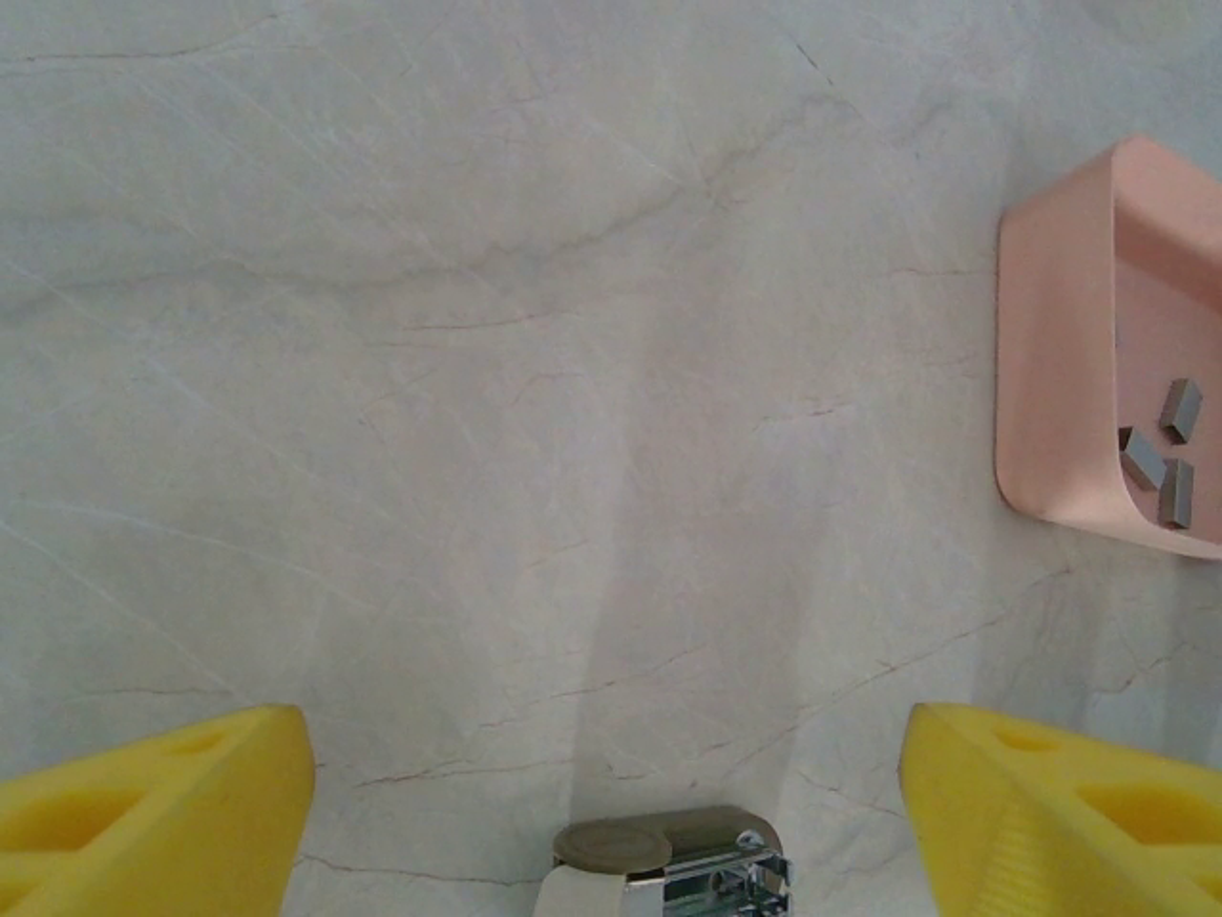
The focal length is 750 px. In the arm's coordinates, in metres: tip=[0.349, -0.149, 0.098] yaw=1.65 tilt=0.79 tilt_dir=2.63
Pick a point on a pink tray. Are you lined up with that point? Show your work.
Pink tray: at (1110, 262)
Where the gripper would land if lowered vertically: (425, 681)
Offset right in the image ≈ 0.195 m
Offset up in the image ≈ 0.116 m
Image right, in the arm's axes = (cos(yaw), sin(yaw)) = (cos(1.65), sin(1.65)) = (-0.079, 0.997)
Image up, in the arm's axes = (-sin(yaw), cos(yaw)) = (-0.997, -0.079)
Move = offset right * image right + offset up * image up = 0.195 * (-0.079, 0.997) + 0.116 * (-0.997, -0.079) = (-0.131, 0.185) m
Target = tip + move = (0.349, -0.149) + (-0.131, 0.185) = (0.218, 0.036) m
Length of the move = sqrt((-0.131)^2 + 0.185^2) = 0.227 m
Lined up (within 0.02 m)? 0.227 >= 0.02, so no
